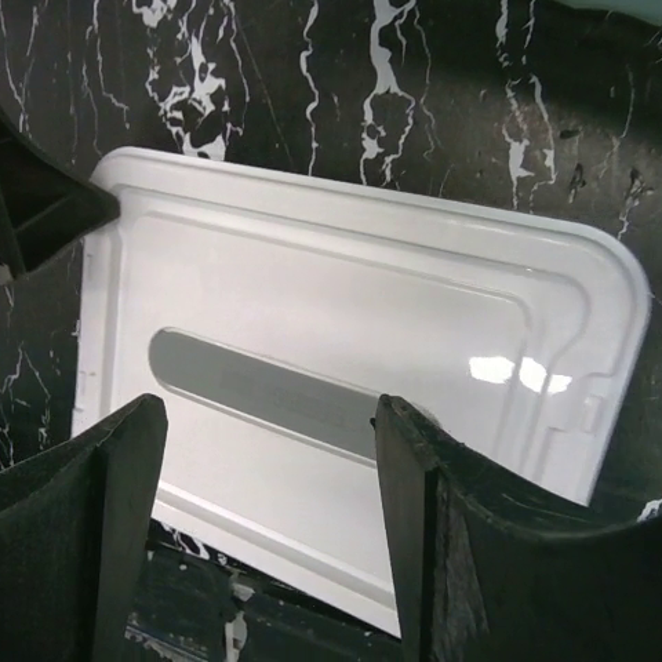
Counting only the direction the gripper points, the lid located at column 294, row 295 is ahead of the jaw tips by 130 millimeters.
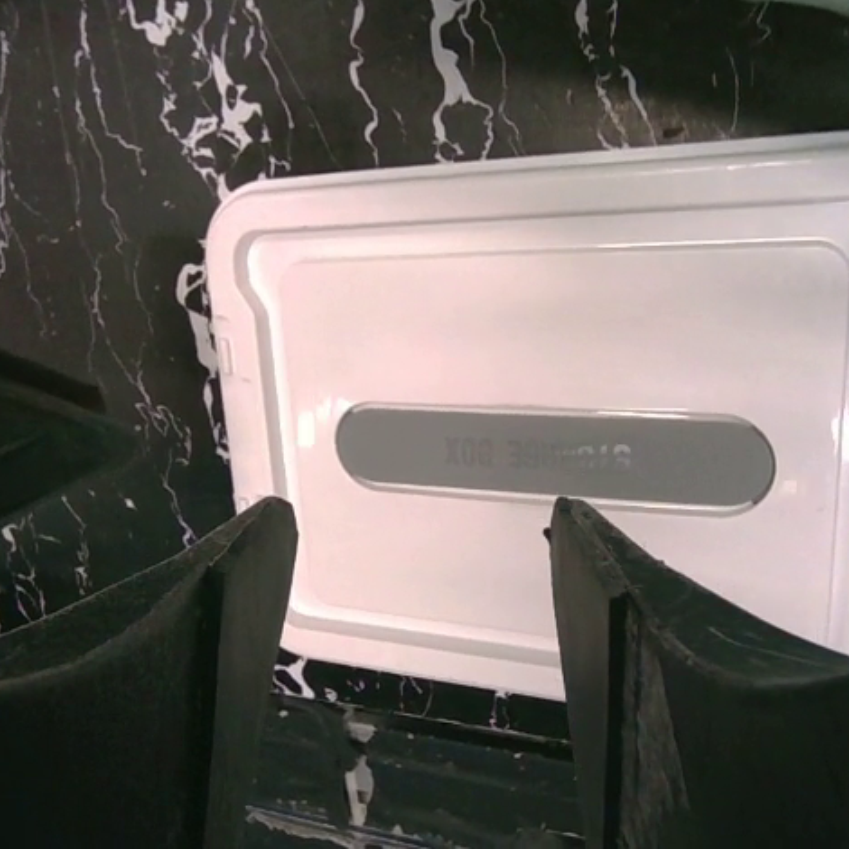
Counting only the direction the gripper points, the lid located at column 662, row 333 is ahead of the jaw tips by 115 millimeters.
